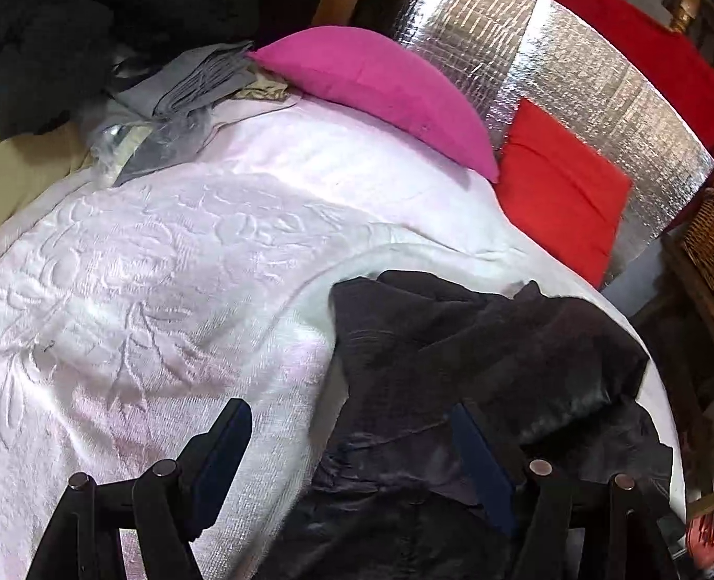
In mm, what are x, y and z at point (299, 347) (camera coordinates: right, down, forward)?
(-41, 41, 225)

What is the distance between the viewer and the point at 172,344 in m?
0.203

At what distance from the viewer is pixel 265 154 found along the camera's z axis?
436 millimetres

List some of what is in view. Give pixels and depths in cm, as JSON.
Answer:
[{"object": "bed", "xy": [142, 299], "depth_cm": 22.0}, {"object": "pink pillow", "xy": [376, 85], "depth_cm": 38.3}]

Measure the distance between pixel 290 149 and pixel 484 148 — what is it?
0.935ft

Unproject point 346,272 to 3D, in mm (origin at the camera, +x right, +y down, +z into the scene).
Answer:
(-10, -17, 306)

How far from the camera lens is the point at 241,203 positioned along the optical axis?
1.165 feet

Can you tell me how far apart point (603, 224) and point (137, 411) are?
3.120ft

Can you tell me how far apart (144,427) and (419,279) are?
26.6cm

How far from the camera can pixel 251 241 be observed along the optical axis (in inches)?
12.08

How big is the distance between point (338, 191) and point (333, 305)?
23.6 centimetres

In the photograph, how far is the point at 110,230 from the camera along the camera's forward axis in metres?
0.259

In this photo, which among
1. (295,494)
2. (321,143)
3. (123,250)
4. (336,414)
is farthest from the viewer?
(321,143)

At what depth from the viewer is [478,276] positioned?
417 mm

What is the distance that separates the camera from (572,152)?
25.26 inches

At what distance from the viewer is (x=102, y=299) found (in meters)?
0.206

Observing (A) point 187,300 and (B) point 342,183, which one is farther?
(B) point 342,183

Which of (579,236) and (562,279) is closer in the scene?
(562,279)
